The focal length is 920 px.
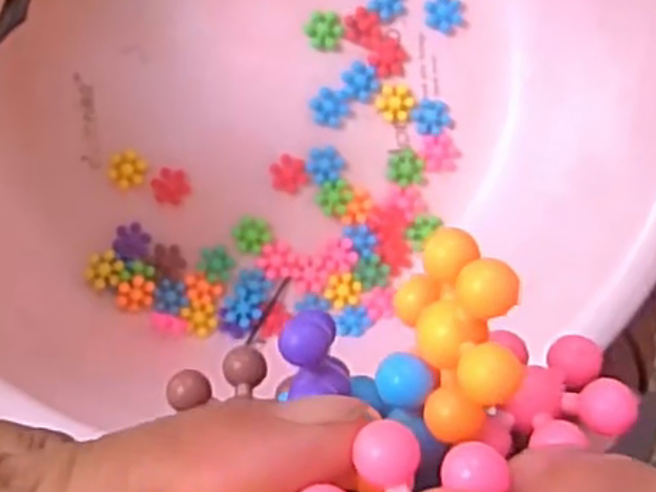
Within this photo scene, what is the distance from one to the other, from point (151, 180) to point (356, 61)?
16.4cm

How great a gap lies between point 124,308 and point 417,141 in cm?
23.6

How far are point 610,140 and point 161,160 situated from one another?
298mm

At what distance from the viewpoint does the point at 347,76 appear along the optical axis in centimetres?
64.5

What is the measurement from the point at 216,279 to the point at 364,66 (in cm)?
18.1

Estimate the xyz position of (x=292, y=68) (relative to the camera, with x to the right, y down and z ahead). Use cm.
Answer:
(-2.5, -12.4, 64.8)

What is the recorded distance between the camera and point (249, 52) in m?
0.650

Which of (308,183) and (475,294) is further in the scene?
(308,183)

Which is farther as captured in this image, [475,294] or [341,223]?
[341,223]

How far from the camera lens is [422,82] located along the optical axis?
2.175ft

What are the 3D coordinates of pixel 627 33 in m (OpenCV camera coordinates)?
(0.179, -0.127, 0.564)

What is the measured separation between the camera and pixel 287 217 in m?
0.650

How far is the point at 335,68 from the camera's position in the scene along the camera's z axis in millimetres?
647

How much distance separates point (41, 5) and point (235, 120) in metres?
0.151

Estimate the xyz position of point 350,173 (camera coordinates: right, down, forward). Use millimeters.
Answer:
(16, -51, 652)

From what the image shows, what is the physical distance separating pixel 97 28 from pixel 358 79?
0.184 m

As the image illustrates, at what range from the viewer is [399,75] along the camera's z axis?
655 mm

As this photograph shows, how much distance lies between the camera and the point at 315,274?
0.653 metres

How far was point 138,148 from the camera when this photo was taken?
63.7 cm

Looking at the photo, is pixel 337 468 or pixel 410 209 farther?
pixel 410 209
